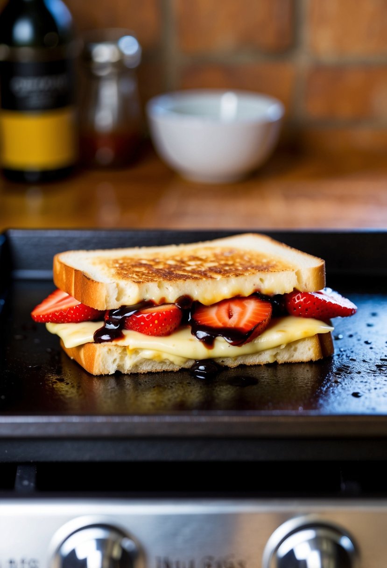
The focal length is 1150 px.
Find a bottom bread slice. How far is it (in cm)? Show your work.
Pixel: (142, 365)
Edge pixels: (74, 360), (333, 351)
Span in pixels = sqrt((333 - 74)^2 + (360 - 351)^2) = 259 px
Real span: about 12.1 cm
Distance = focal length * real span / span in pixels = 1150 * 12.1 / 259 = 53.7 cm
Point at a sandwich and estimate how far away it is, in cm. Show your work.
Pixel: (192, 307)
Edge pixels: (33, 309), (353, 305)
Span in pixels = sqrt((353 - 33)^2 + (309 - 305)^2) = 320 px
Real span: about 15.4 cm
Distance = focal length * real span / span in pixels = 1150 * 15.4 / 320 = 55.3 cm
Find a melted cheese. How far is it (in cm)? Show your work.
Pixel: (191, 343)
Edge pixels: (50, 331), (332, 329)
Span in pixels = sqrt((332 - 50)^2 + (331 - 329)^2) = 282 px
Real span: about 13.3 cm
Distance = focal length * real span / span in pixels = 1150 * 13.3 / 282 = 54.2 cm
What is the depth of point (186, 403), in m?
0.50
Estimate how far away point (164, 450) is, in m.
0.49
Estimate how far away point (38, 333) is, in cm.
57.9
